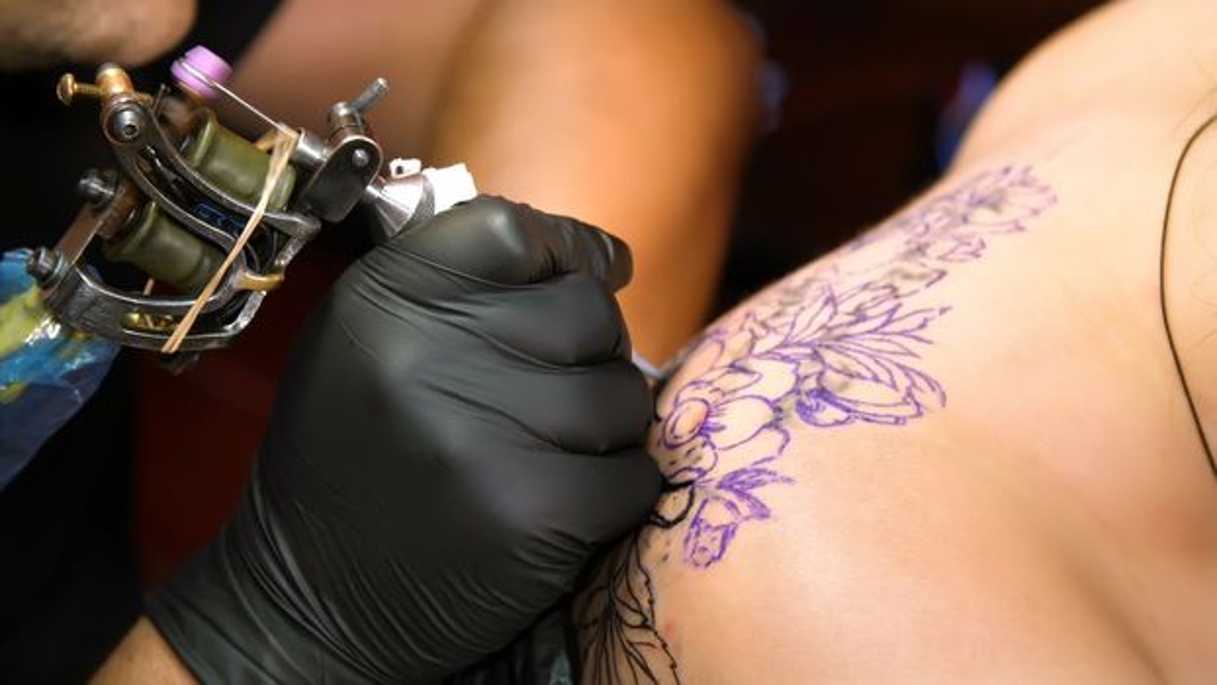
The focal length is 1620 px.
Estimate the physical length of the silver machine part from the picture. I need it in inches. Answer: It's 4.1 in long.
I'd like to know the width of the silver machine part. I need it in inches. Answer: I'd say 2.5 in.
What's the depth of the silver machine part in this frame, in inches? Answer: The camera is 15.1 in from the silver machine part.
